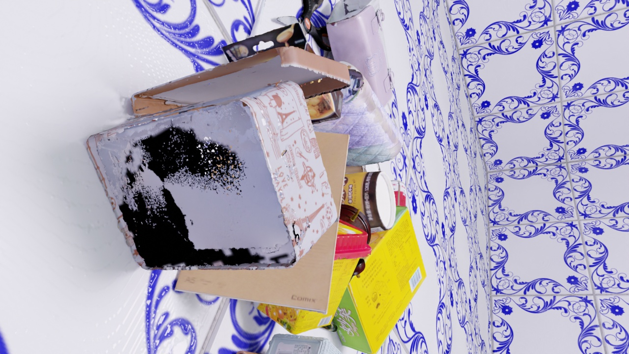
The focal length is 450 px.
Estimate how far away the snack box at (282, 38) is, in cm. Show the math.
Opposite edges: (263, 33), (318, 123)
Physical size ≈ 13.2 cm
Size in pixels = √((318 − 263)² + (123 − 33)²) = 105 px
Depth = focal length × physical size / size in pixels = 450 × 13.2 / 105 = 56.6 cm
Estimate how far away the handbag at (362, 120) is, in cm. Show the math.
Opposite edges: (343, 62), (390, 160)
Physical size ≈ 17.1 cm
Size in pixels = √((390 − 343)² + (160 − 62)²) = 109 px
Depth = focal length × physical size / size in pixels = 450 × 17.1 / 109 = 70.6 cm
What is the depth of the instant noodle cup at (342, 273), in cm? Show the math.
Opposite edges: (366, 234), (278, 324)
Physical size ≈ 15.1 cm
Size in pixels = √((366 − 278)² + (324 − 234)²) = 126 px
Depth = focal length × physical size / size in pixels = 450 × 15.1 / 126 = 53.9 cm
